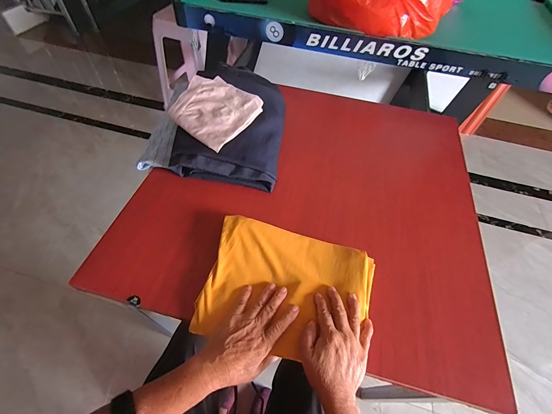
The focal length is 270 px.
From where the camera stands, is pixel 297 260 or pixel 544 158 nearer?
pixel 297 260

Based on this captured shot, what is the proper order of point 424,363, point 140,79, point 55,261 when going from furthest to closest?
point 140,79 → point 55,261 → point 424,363

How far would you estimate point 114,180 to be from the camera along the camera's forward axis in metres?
1.26

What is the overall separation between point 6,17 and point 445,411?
3.12 m

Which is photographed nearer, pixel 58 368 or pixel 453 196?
pixel 453 196

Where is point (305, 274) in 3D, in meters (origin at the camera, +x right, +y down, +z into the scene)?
(0.050, 0.115, 0.464)

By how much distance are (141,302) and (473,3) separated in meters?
1.35

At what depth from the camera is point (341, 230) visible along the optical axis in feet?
1.77

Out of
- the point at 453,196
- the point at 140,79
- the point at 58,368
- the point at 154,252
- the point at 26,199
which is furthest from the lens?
the point at 140,79

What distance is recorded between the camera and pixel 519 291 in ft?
3.46

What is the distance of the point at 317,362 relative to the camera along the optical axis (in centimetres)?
36.1

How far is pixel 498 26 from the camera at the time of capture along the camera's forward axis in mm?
854

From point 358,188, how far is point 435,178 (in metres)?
0.18

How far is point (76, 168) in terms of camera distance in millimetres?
1284

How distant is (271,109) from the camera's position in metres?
0.65

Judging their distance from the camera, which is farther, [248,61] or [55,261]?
[248,61]

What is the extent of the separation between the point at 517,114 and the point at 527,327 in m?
1.41

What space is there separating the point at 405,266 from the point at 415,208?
139 mm

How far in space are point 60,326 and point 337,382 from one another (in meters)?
0.94

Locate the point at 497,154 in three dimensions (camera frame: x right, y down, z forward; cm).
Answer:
(123.1, -29.2, 151.7)

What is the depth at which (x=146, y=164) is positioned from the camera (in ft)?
1.98

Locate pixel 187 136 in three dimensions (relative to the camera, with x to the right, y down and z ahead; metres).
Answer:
(-0.185, -0.147, 0.571)

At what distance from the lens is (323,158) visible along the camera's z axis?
0.66m
